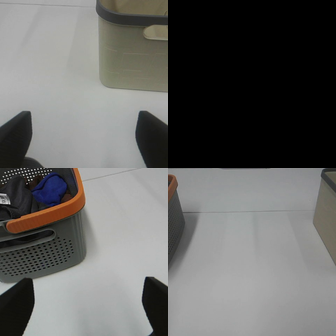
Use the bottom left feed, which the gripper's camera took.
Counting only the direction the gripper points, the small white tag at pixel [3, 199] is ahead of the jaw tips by 34 centimeters.
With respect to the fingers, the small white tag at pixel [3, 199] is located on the left.
